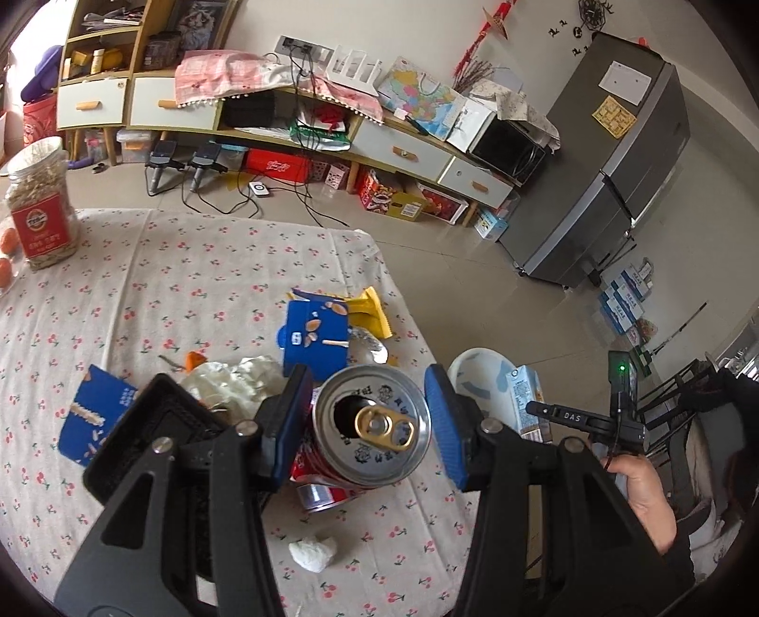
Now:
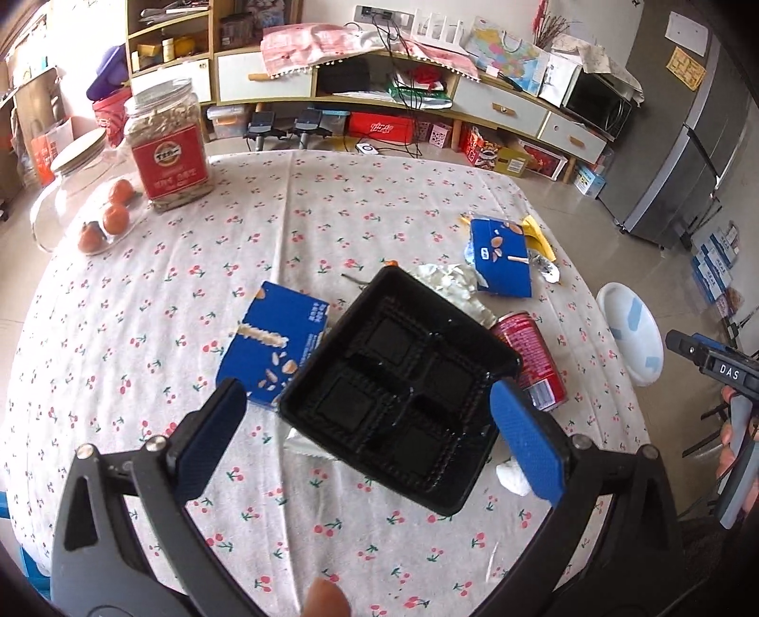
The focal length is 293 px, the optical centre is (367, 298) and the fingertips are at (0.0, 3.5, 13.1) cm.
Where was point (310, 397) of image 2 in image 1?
[112, 473]
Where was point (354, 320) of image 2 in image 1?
[133, 419]
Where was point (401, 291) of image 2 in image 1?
[175, 394]
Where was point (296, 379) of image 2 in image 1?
[91, 465]
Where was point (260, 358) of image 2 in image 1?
[84, 434]
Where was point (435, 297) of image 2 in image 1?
[197, 406]
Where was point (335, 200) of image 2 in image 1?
[171, 273]
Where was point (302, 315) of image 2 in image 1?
[115, 399]
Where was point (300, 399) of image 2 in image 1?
[103, 475]
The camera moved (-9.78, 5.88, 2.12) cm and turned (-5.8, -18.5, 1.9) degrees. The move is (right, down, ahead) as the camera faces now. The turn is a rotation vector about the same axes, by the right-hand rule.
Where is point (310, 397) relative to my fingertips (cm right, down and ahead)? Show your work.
In image 1: (112, 473)
Lens distortion: too large to triangulate
Depth by eye ≈ 16.1 cm
Right of the camera ≈ -3.3 cm
Down from the camera ≈ 5.7 cm
Offset = (right, down, depth) − fingertips = (-3.3, 5.7, 16.1) − (0.0, 3.5, 13.1) = (-3.3, 2.2, 3.0) cm
Is that point where the fingertips would close? no
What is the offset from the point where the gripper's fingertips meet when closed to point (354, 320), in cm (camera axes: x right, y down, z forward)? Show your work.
In image 1: (133, 419)
Lens distortion: too large to triangulate
Depth by eye ≈ 16.9 cm
Right of the camera = (x − centre x) × depth / focal length = (354 − 367) × 16.9 / 293 = -0.7 cm
Down from the camera = (y − centre y) × depth / focal length = (320 − 298) × 16.9 / 293 = 1.3 cm
Offset = (right, down, depth) − fingertips = (-0.7, 1.3, 16.9) − (0.0, 3.5, 13.1) = (-0.7, -2.2, 3.8) cm
Is that point where the fingertips would close? no
